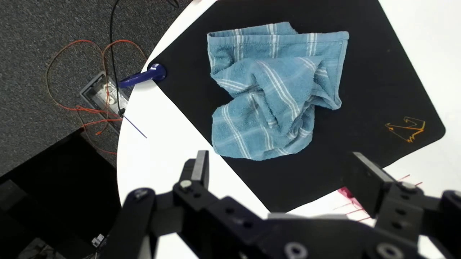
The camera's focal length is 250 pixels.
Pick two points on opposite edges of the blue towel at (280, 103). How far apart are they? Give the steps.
True span ~ 23.7 cm
Endpoints: (277, 23), (283, 155)
Span in pixels = sqrt((283 - 277)**2 + (155 - 23)**2) = 132 px
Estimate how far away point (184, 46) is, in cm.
43.2
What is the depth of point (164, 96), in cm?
47.7
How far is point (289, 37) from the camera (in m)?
0.399
